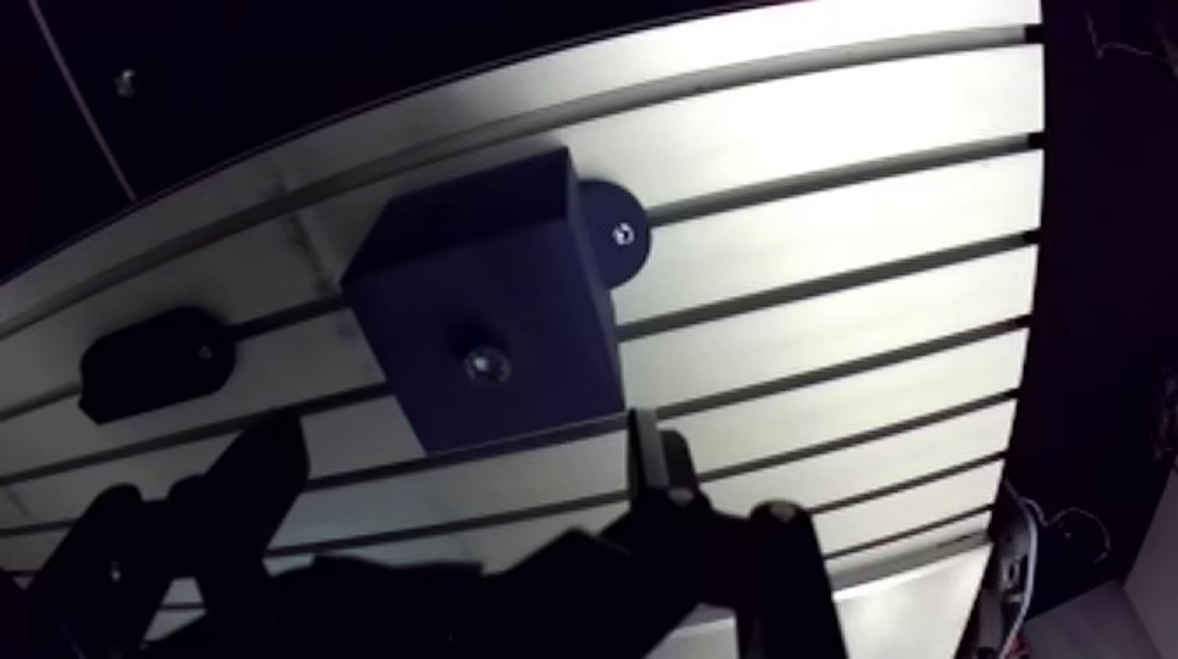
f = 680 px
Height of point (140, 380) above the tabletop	0.7 in
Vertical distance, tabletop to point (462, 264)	2.7 in
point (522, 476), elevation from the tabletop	0.0 in
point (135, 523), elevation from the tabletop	6.7 in
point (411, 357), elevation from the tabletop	2.8 in
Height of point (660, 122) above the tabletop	0.0 in
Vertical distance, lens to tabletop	9.7 in
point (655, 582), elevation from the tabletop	7.1 in
